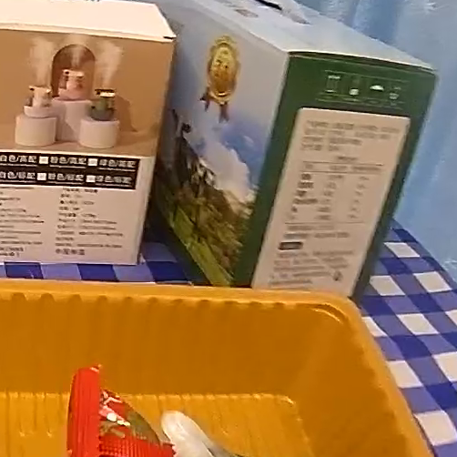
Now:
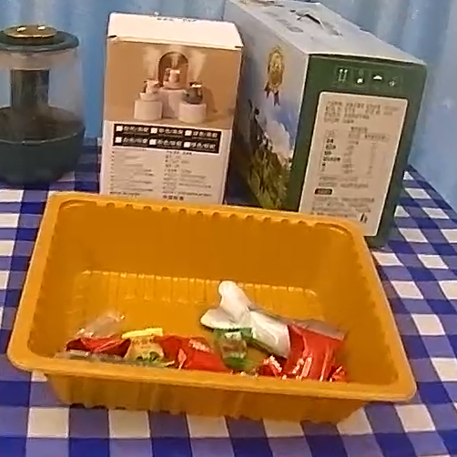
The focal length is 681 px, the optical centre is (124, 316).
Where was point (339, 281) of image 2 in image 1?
[333, 388]
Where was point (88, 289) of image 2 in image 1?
out of view
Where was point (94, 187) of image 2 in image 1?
out of view
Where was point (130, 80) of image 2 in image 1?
[10, 87]
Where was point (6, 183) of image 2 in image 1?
out of view
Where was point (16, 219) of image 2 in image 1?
out of view
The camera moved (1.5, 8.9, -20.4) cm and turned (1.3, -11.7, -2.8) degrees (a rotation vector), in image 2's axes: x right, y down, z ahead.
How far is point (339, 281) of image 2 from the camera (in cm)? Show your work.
Same point in image 1: (333, 388)
Lens distortion: too large to triangulate
Estimated depth ~ 55.7 cm
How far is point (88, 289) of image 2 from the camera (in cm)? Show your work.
Same point in image 1: out of view, so can't triangulate
Estimated depth ~ 57.7 cm
